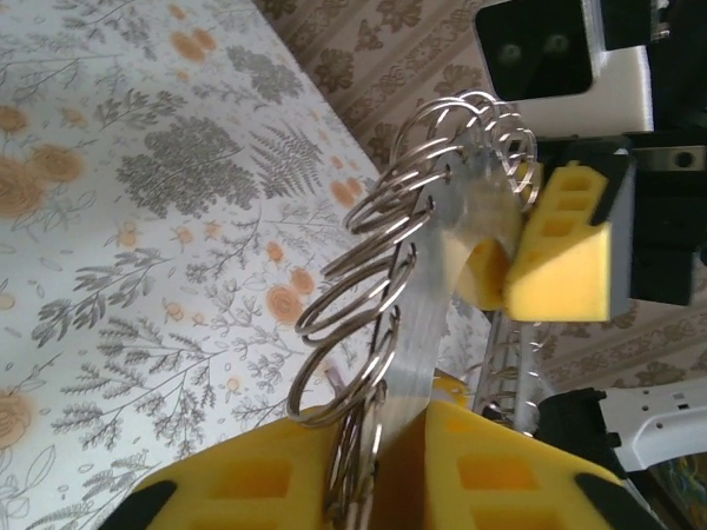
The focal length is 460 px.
Is the distance from the camera to pixel (291, 117) smaller than the distance from the camera to pixel (19, 77)? Return a boolean. -> False
Tell me whether pixel (473, 370) is closer to the camera than pixel (555, 71). Return a boolean. -> False
Camera-to-pixel (319, 430) range? Report lengths in millimetres. -> 79 mm
Checking: how far is pixel (19, 77) from pixel (473, 370)? Report lengths in millimetres. -> 560 mm
Kindly provide the distance between pixel (319, 430) and pixel (576, 126). Report lengths in millimetres. -> 175 mm
which of pixel (497, 280) and pixel (576, 126) does the camera see from farther away -> Pixel (576, 126)
